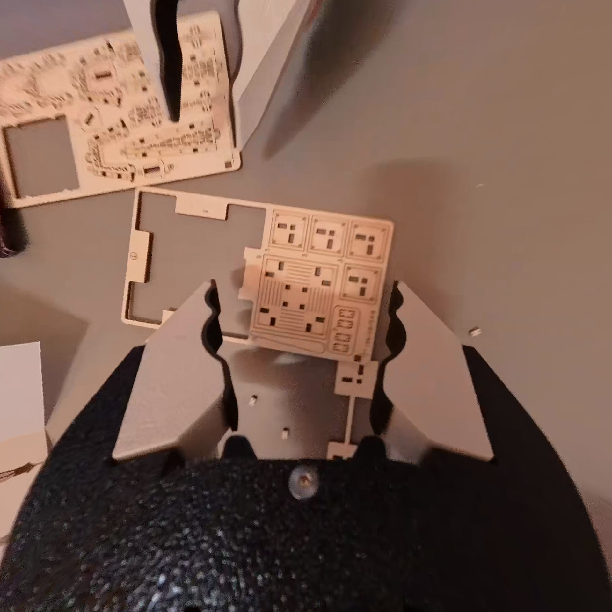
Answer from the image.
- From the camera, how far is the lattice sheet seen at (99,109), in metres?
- Roughly 0.16 metres
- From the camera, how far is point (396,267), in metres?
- Roughly 0.16 metres
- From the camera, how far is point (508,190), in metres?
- Roughly 0.15 metres
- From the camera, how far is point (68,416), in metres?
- Roughly 0.19 metres
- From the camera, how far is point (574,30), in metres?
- Roughly 0.14 metres
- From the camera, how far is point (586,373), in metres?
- Roughly 0.16 metres
